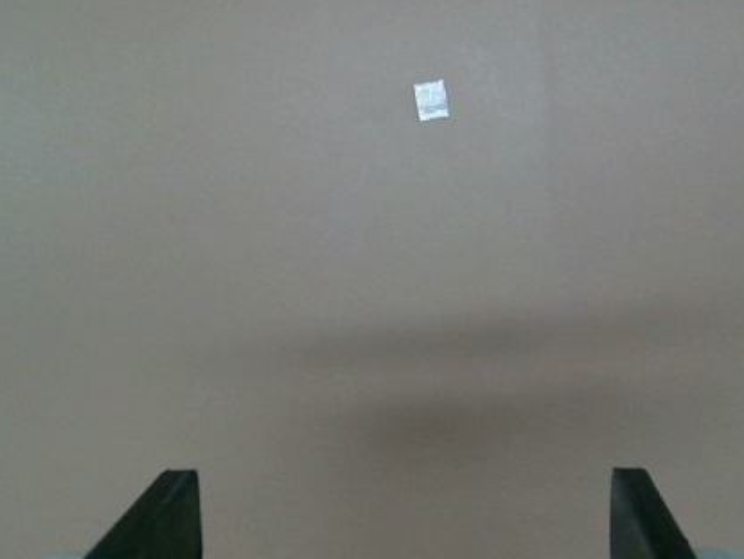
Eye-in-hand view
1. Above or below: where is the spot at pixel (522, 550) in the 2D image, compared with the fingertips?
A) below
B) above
A) below
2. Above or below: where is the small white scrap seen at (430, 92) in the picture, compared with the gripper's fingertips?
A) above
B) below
A) above
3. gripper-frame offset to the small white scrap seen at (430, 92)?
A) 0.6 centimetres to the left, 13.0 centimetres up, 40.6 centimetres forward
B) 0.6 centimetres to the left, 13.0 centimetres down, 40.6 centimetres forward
A) 0.6 centimetres to the left, 13.0 centimetres up, 40.6 centimetres forward
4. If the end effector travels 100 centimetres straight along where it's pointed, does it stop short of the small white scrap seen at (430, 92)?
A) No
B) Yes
A) No
